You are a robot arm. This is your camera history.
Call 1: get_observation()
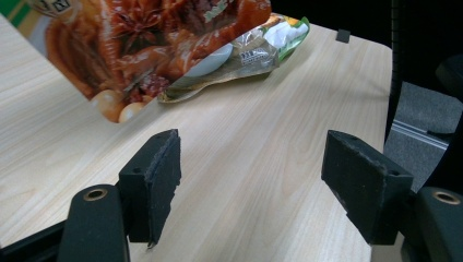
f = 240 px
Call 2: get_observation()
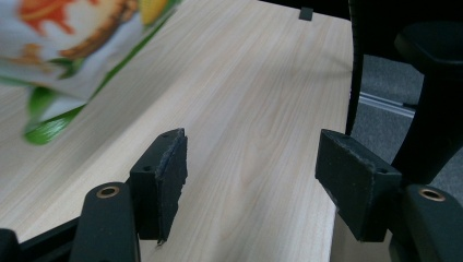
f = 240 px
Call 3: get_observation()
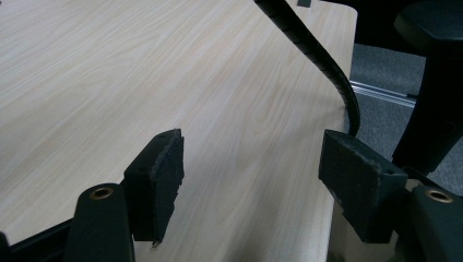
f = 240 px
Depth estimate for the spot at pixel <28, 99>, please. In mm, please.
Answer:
approx. 220 millimeters
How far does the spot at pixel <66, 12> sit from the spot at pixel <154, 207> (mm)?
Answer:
approx. 390 millimeters
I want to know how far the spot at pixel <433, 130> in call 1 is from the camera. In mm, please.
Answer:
approx. 1206 millimeters
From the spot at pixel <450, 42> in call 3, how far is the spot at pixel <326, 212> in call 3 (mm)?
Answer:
approx. 199 millimeters
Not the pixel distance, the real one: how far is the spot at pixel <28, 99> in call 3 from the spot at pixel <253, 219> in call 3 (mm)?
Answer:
approx. 232 millimeters
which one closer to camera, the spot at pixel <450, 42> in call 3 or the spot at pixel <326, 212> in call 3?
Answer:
the spot at pixel <326, 212> in call 3
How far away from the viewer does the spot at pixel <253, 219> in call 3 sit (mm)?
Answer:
approx. 153 millimeters
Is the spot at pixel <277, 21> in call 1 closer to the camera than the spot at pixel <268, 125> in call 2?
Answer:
no
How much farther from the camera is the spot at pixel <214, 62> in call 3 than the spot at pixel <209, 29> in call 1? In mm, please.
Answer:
67 millimeters
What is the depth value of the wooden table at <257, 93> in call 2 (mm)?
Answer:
approx. 255 millimeters
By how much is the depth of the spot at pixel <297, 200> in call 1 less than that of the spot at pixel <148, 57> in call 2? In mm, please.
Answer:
101 millimeters
